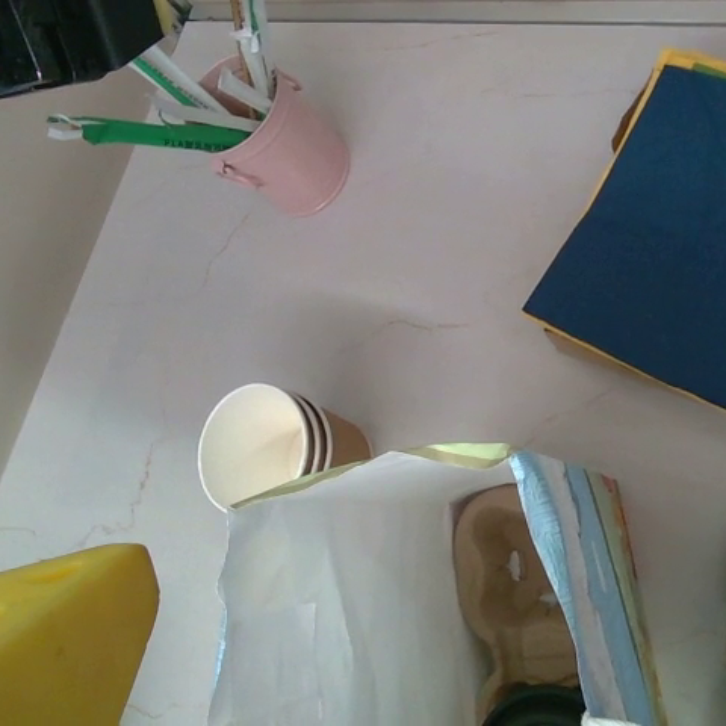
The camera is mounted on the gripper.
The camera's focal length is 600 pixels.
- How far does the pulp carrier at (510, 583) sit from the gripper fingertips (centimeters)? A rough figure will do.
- 35 cm
